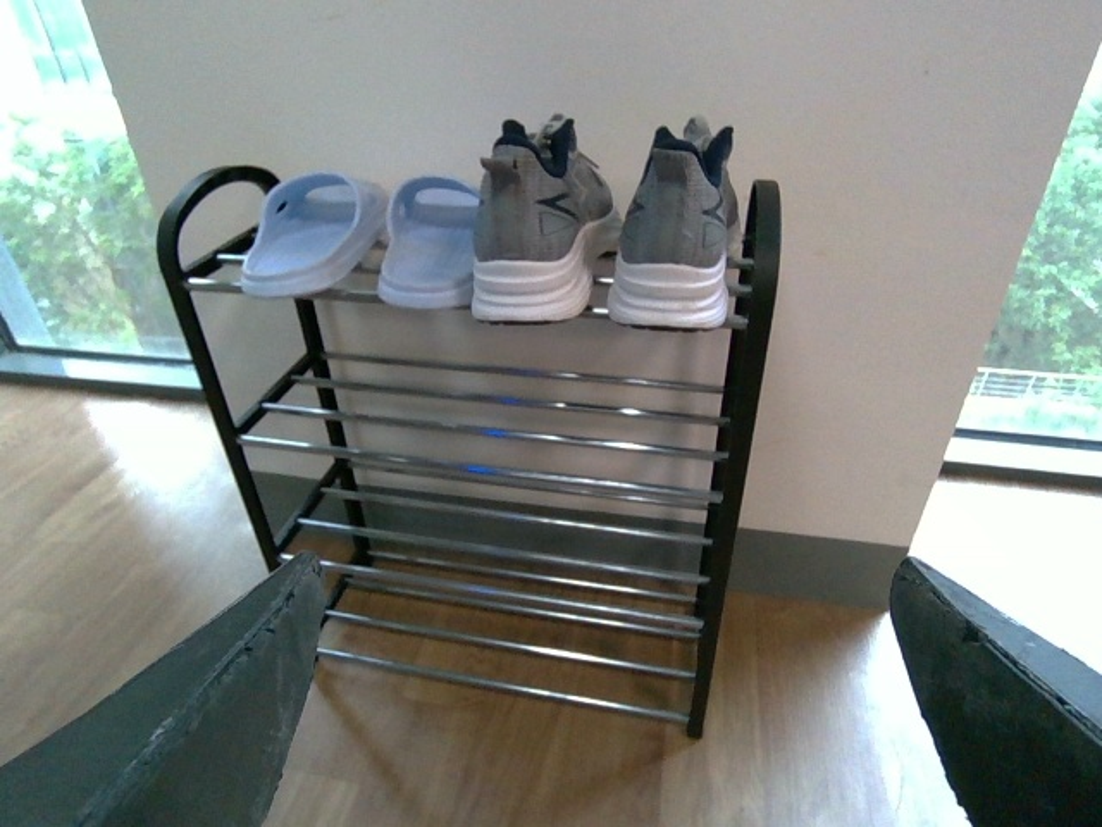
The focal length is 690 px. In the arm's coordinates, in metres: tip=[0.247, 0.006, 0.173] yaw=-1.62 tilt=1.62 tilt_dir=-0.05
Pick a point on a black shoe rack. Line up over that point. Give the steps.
Black shoe rack: pixel (744, 429)
Going straight down, the gripper lands: below the picture
Offset right in the picture ≈ 0.131 m
Offset up in the picture ≈ 0.380 m
Picture right, in the arm's axes = (cos(yaw), sin(yaw)) = (cos(-1.62), sin(-1.62)) = (-0.049, -0.999)
Picture up, in the arm's axes = (-sin(yaw), cos(yaw)) = (0.999, -0.049)
Move = offset right × picture right + offset up × picture up = 0.131 × (-0.049, -0.999) + 0.380 × (0.999, -0.049) = (0.373, -0.149) m
New position = tip + move = (0.247, 0.006) + (0.373, -0.149) = (0.620, -0.143) m
Length of the move = √(0.373² + (-0.149)²) = 0.402 m
Lined up to begin with (within 0.02 m)? 0.402 ≥ 0.02, so no
